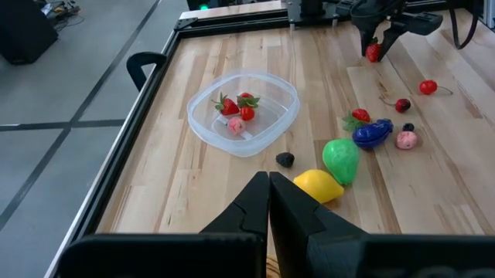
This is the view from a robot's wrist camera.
Coming at the black berry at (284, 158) from the side opposite the gripper: is that from the left or right in the image? -> Right.
To bring the black berry within the gripper's grasp, should the gripper travel toward the camera image's left side? -> No.
